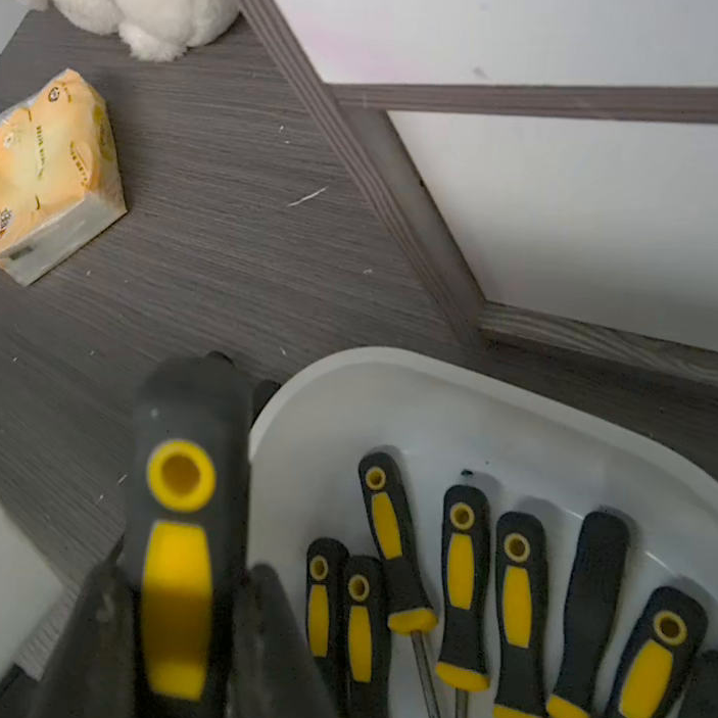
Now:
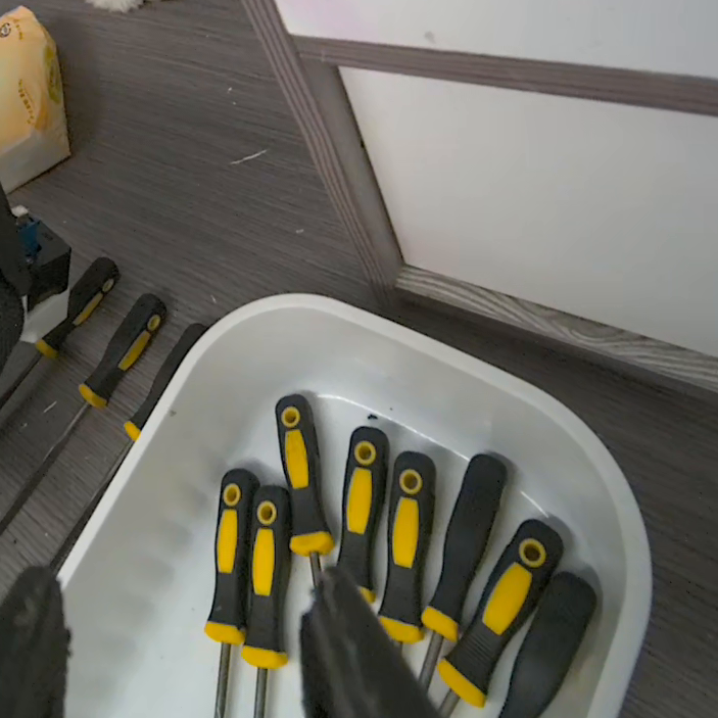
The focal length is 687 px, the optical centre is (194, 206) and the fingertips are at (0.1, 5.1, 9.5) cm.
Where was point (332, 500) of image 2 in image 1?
[431, 571]
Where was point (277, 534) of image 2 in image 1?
[372, 611]
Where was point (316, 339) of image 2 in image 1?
[393, 393]
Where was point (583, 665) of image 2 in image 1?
out of view
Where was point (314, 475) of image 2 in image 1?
[407, 543]
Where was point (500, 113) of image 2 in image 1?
[575, 144]
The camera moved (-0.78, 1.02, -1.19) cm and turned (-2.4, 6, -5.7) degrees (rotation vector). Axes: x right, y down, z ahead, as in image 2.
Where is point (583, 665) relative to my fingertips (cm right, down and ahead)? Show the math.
In image 1: out of view, so can't triangulate
Depth ~ 21.5 cm
Right of the camera ~ 12.2 cm
Down from the camera ~ 13.4 cm
Offset = (right, down, depth) - fingertips = (12.2, 13.4, 21.5) - (0.1, 5.1, 9.5) = (12.1, 8.3, 12.0) cm
Between the fingers? no
